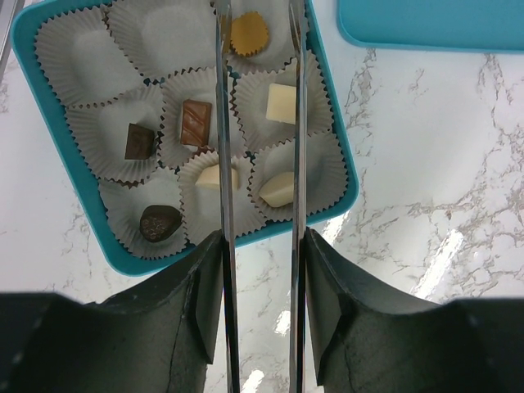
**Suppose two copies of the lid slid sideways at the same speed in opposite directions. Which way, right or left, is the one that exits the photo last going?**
left

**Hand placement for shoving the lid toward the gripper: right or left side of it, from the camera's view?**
right

